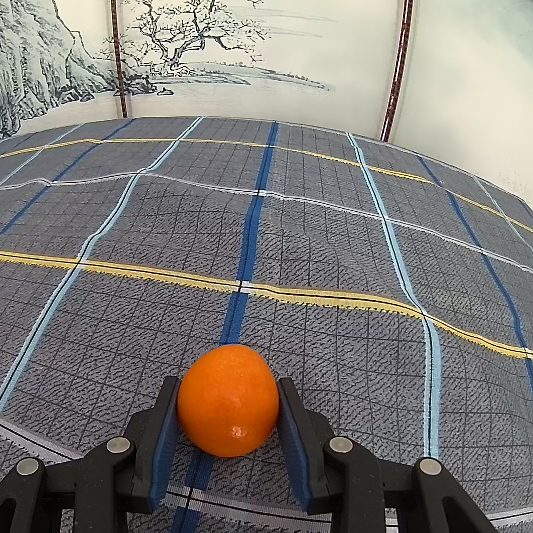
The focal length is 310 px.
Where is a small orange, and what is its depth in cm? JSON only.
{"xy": [228, 400], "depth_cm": 9.3}
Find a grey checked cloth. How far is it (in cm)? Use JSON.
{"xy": [328, 229], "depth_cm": 20.2}
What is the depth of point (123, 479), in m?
0.066
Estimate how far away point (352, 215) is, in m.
0.216
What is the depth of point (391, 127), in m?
0.406
